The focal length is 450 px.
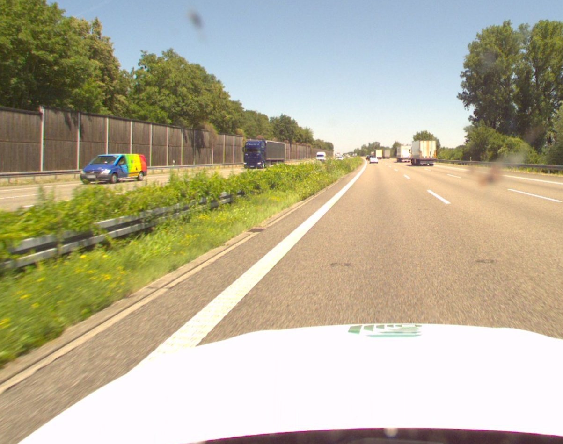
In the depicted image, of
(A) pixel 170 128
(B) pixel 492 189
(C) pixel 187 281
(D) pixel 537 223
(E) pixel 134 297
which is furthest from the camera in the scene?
(A) pixel 170 128

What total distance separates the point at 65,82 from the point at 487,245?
3779cm

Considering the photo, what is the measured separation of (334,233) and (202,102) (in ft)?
178

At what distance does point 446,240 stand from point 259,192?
8.33m

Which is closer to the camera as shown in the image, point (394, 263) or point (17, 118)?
point (394, 263)

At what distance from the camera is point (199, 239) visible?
8395 mm

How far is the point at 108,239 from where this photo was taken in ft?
24.5

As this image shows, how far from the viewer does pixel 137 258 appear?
6786 millimetres

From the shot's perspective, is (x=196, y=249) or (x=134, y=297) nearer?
(x=134, y=297)

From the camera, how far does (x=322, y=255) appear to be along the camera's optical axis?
7375 millimetres

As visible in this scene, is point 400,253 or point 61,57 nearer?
point 400,253

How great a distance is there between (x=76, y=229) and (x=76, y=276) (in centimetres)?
157

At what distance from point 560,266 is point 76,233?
6449 millimetres

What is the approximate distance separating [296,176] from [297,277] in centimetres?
1483

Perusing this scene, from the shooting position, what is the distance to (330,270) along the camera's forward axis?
21.1 feet

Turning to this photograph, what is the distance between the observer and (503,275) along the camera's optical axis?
5431mm

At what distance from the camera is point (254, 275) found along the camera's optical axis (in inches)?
251

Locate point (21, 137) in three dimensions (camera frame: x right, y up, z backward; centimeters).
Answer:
(-1713, 603, -3506)

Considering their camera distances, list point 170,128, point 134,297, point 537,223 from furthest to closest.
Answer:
point 170,128
point 537,223
point 134,297

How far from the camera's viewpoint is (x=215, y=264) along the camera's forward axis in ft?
23.8

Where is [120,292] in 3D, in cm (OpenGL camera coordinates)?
(-168, -72, -568)

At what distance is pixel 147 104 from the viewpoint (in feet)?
179

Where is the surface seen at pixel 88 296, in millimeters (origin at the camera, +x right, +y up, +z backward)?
(-1835, -683, -5245)
